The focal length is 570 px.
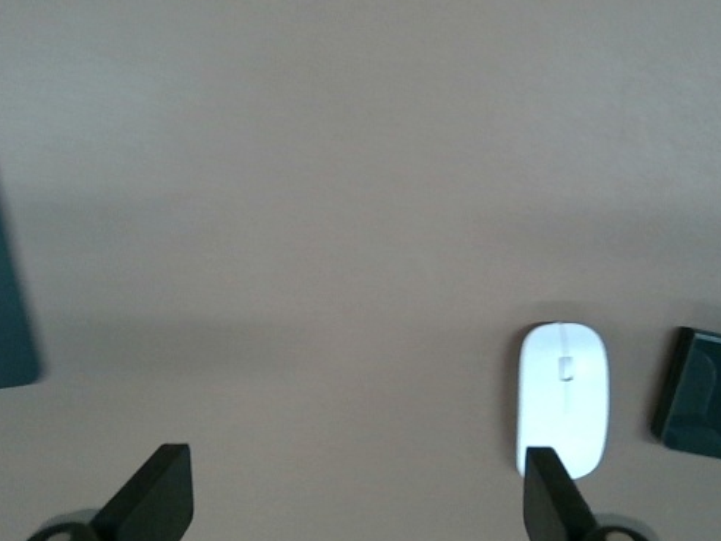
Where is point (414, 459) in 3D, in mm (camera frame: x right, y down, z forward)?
(37, 130, 388)

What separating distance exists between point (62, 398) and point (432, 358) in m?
0.247

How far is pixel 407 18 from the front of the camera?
13.25 inches

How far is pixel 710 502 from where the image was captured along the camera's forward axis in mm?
388

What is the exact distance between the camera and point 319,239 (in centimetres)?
36.2

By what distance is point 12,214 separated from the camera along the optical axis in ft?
1.199

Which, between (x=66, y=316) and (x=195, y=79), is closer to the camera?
(x=195, y=79)

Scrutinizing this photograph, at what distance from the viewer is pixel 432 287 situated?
1.201ft

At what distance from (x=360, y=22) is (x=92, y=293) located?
240 mm

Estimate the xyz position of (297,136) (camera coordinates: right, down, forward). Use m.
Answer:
(-0.038, -0.083, 0.351)

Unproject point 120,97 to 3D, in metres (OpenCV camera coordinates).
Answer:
(-0.145, -0.105, 0.350)

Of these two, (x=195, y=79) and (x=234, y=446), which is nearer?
(x=195, y=79)

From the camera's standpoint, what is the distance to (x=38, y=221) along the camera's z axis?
0.366 m

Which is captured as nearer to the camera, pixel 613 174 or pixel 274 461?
pixel 613 174

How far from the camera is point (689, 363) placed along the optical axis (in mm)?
354

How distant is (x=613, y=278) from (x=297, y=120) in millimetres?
226

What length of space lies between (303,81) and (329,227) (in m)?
0.090

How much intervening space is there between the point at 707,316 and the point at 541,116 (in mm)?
175

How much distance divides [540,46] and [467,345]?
19.4 centimetres

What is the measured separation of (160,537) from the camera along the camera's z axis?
134 mm

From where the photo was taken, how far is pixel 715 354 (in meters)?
0.351
